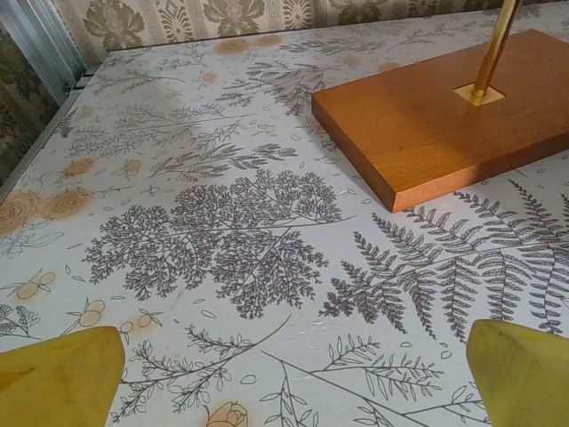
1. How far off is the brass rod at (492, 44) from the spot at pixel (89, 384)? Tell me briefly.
Somewhere around 10.6 in.
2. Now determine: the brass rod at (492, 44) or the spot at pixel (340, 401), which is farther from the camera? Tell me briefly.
I think the brass rod at (492, 44).
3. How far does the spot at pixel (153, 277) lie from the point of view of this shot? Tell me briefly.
Roughly 7.6 in from the viewpoint.
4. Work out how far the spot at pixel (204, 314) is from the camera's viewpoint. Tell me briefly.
The spot at pixel (204, 314) sits about 6.9 in away.
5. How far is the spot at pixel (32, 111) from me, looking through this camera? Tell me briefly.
Close to 15.3 in.
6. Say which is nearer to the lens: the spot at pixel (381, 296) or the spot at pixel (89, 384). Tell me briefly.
The spot at pixel (89, 384), it seems.
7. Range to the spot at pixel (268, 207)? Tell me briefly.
It's 8.6 in away.
